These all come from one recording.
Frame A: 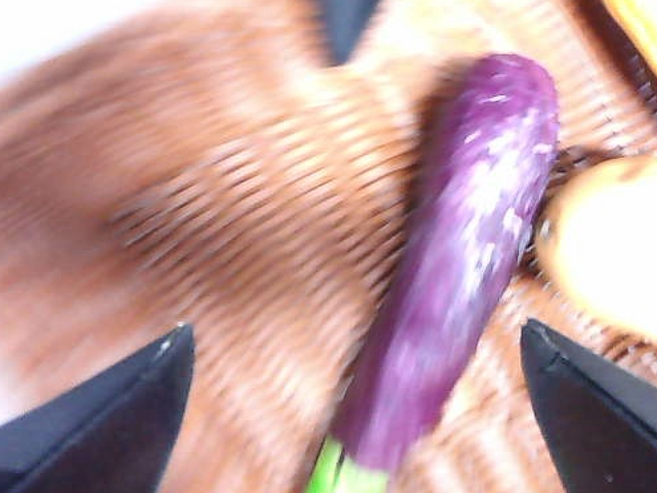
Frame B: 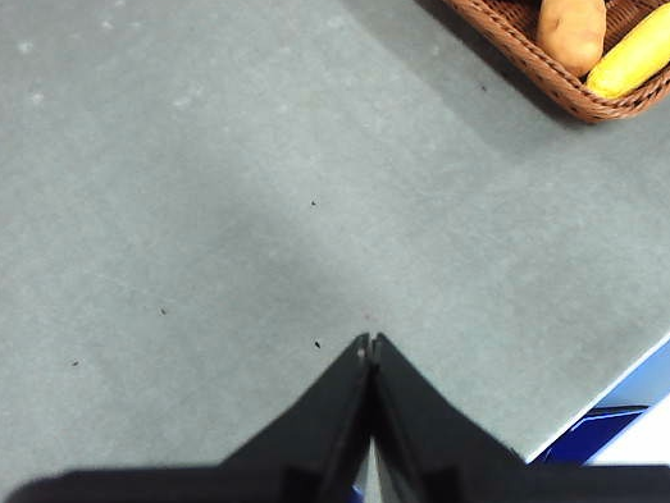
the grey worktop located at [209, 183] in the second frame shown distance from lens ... 20.0 in
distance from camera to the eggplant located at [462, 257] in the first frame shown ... 7.0 in
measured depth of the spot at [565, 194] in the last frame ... 18.3 in
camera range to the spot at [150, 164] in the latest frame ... 20.6 in
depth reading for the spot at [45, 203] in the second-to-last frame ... 7.2 in
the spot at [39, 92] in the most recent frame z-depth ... 22.5 in
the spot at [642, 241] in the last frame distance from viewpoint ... 17.5 in
